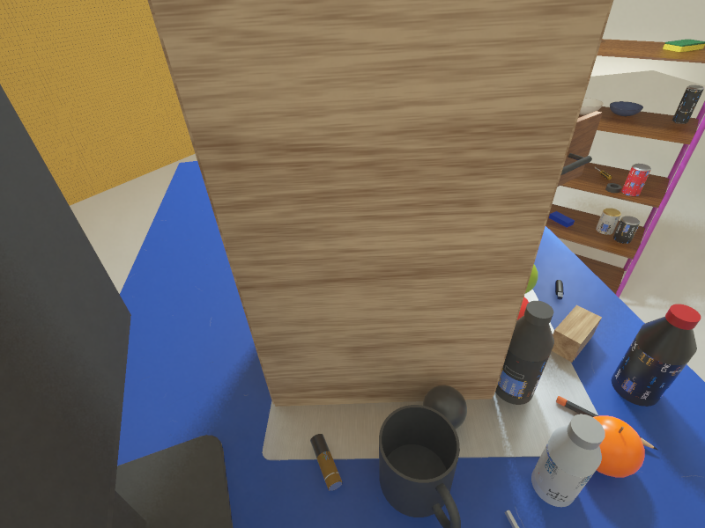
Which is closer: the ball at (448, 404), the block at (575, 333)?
The ball
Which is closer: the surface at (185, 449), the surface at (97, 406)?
The surface at (97, 406)
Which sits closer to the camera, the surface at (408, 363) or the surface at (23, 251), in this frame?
The surface at (23, 251)
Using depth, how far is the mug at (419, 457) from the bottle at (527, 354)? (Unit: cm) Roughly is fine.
About 18 centimeters
